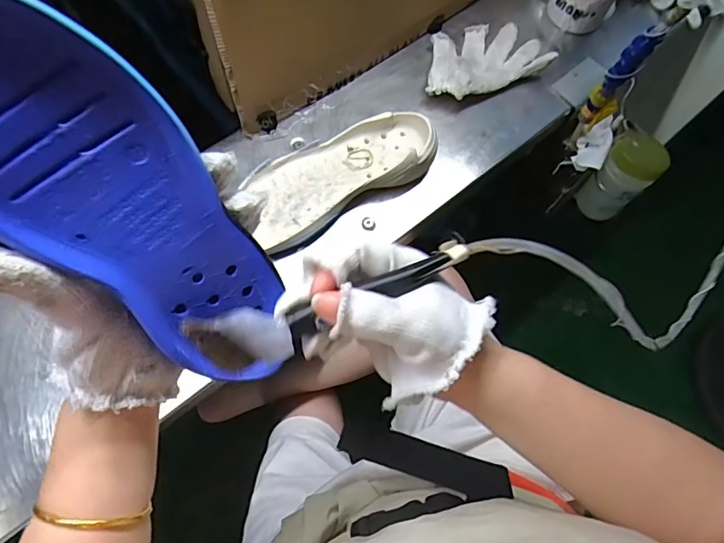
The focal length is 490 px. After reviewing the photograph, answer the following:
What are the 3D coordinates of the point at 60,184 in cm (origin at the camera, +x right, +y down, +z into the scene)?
(-13.5, -3.9, 21.9)

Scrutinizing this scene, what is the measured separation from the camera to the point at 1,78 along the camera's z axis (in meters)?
0.193

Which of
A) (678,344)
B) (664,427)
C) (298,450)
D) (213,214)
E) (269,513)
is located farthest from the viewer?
(678,344)

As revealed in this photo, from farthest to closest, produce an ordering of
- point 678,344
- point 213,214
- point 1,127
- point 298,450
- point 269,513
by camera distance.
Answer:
point 678,344, point 298,450, point 269,513, point 213,214, point 1,127

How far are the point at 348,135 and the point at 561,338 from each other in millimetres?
892

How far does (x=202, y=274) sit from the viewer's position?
0.272m

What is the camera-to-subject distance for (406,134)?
0.599 meters

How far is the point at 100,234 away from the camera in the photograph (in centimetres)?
23.4

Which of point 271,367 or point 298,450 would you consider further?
point 298,450

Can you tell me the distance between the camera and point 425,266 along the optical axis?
0.937 feet

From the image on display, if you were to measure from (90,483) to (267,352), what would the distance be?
4.68 inches

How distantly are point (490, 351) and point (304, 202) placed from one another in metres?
0.334

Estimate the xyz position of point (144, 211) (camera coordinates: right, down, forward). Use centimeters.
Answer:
(-10.8, -3.0, 24.4)

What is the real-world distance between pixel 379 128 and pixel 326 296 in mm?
389

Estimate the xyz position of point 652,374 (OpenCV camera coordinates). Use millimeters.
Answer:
(830, 294, 1399)

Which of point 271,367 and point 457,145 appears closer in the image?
point 271,367

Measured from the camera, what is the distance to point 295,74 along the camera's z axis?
0.582 meters

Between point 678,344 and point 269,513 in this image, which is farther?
point 678,344

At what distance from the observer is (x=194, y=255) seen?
26.5 cm

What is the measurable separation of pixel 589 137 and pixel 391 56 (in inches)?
12.21

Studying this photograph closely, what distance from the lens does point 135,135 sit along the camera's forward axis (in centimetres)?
23.2

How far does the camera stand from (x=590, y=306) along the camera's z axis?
1.346 m

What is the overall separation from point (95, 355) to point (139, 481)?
9.2 centimetres
